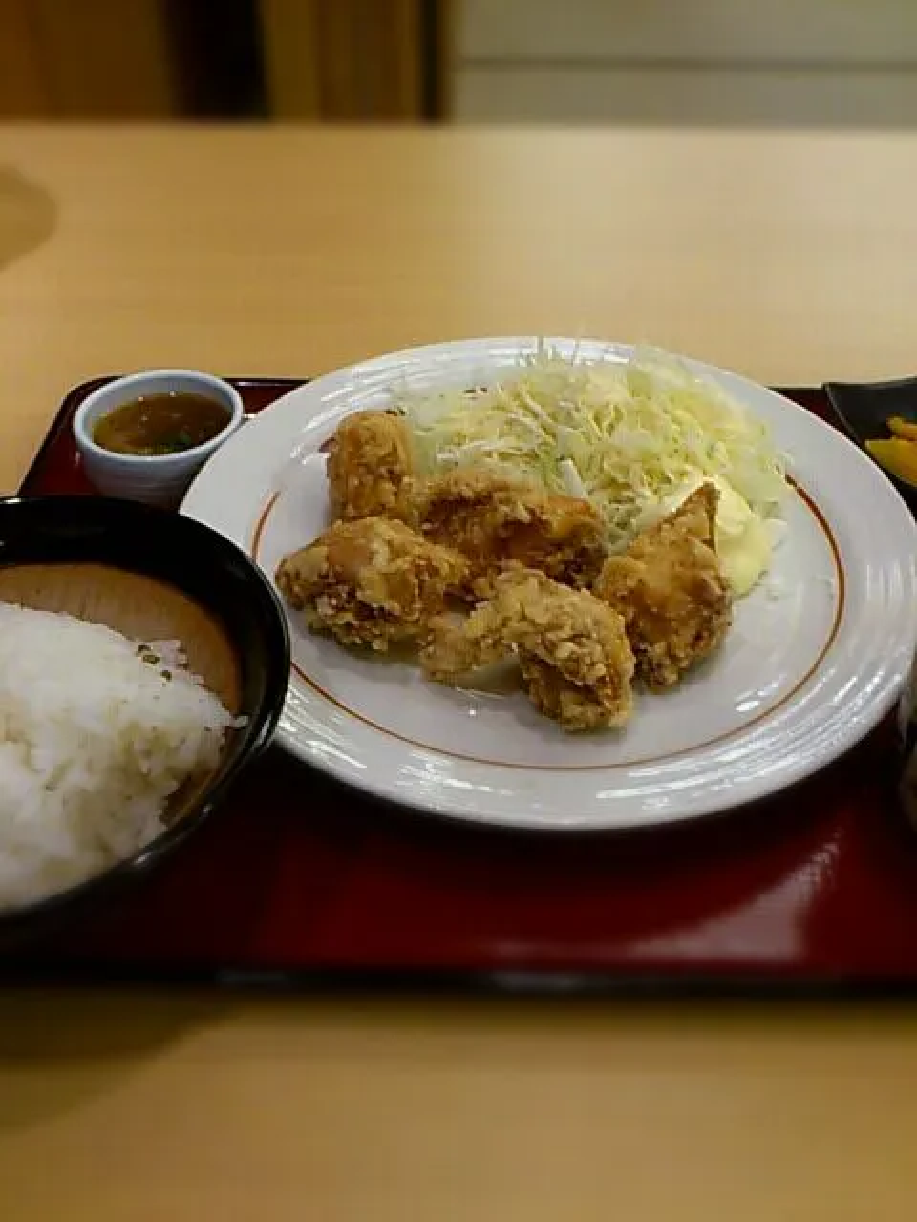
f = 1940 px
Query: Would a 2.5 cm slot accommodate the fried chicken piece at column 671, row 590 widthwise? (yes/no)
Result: no
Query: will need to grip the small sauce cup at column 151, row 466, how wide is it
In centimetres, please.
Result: 6
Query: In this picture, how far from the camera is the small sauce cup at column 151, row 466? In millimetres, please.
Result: 708
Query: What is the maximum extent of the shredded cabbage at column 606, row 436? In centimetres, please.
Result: 15
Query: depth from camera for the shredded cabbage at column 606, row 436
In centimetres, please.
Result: 73
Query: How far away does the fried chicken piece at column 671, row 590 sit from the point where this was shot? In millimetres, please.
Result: 643
